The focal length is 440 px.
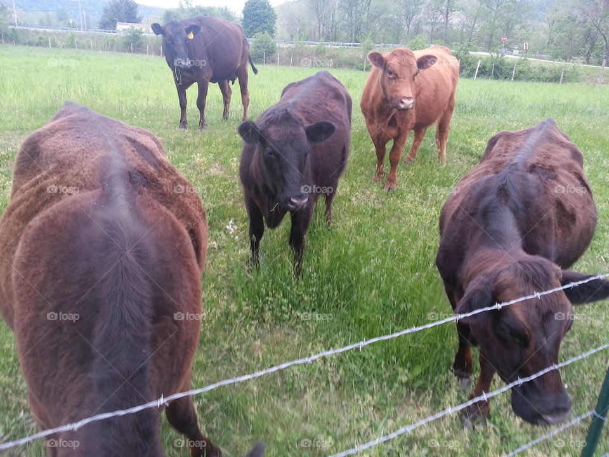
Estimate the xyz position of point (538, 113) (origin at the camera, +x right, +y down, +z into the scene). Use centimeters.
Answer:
(807, -395, 1517)

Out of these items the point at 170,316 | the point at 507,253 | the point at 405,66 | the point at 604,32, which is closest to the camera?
the point at 170,316

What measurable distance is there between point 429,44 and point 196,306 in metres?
47.6

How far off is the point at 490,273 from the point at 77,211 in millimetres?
2151

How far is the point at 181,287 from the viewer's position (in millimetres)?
2023

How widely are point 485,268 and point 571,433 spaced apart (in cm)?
127

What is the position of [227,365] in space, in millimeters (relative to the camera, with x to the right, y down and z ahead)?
(-579, 1032, 3303)

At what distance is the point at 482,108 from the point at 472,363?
1421 centimetres

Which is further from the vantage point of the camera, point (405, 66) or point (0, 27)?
point (0, 27)

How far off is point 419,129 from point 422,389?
6.06m

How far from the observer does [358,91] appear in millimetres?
17438

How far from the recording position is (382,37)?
55469 millimetres

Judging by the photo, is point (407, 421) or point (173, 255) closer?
point (173, 255)

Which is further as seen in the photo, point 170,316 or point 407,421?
point 407,421

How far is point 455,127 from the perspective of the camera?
1188 centimetres

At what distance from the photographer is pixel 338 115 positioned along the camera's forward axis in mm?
5496

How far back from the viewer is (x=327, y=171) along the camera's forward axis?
504cm

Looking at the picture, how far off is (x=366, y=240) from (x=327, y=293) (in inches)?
43.2

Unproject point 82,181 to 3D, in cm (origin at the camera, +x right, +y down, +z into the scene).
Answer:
(-118, -25, 234)

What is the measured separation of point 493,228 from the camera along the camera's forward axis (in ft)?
9.46

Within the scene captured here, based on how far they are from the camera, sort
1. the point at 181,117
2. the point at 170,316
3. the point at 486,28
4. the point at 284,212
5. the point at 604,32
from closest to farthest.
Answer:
the point at 170,316 < the point at 284,212 < the point at 181,117 < the point at 604,32 < the point at 486,28

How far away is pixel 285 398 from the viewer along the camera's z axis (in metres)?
3.03

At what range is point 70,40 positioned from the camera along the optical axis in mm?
43156
